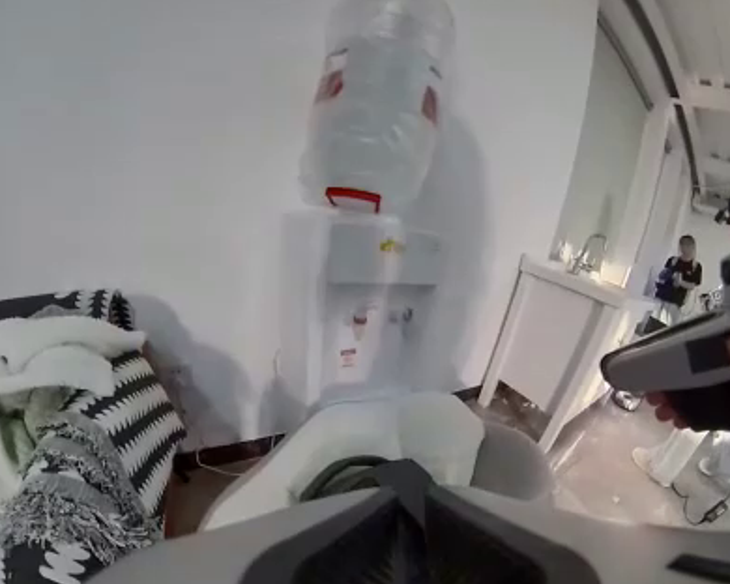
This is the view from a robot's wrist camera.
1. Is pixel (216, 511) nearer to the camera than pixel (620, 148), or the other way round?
Pixel (216, 511)
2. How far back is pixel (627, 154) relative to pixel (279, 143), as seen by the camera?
Approx. 99.9 centimetres
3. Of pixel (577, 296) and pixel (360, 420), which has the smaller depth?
Pixel (360, 420)
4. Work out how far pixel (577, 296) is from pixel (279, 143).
Approx. 111.6 centimetres
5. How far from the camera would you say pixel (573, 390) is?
Approx. 91.5 centimetres
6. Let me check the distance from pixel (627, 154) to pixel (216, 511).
Approx. 301.1 centimetres
